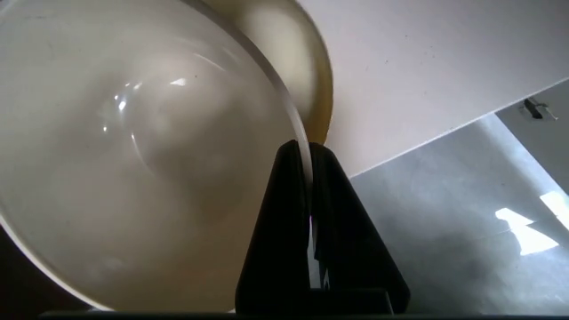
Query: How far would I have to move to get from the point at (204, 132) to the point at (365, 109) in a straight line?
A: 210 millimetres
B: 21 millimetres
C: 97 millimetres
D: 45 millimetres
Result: C
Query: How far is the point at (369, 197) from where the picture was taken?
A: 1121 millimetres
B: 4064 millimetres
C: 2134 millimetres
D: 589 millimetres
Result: D
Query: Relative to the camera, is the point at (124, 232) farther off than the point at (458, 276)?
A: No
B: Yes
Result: A
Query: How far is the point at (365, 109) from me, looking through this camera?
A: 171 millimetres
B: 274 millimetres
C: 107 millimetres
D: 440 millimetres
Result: A
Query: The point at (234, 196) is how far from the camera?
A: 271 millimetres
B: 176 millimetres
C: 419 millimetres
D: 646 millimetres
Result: B
